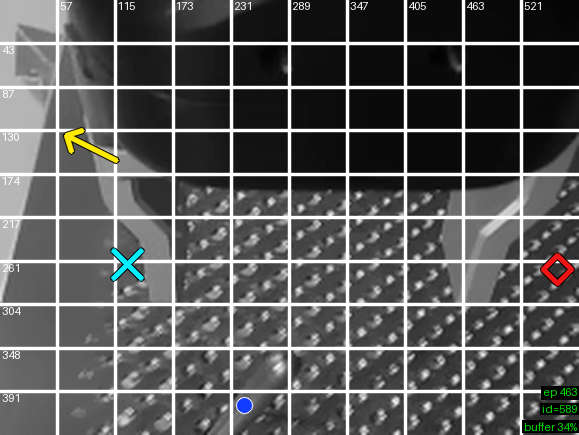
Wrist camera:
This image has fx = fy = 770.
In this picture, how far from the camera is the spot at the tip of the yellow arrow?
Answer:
about 0.464 m
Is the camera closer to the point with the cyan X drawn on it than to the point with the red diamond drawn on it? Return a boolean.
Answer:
true
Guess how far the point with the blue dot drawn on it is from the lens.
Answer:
about 0.294 m
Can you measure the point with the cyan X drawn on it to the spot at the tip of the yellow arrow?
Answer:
about 0.093 m
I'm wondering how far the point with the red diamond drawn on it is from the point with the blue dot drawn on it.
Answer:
about 0.313 m
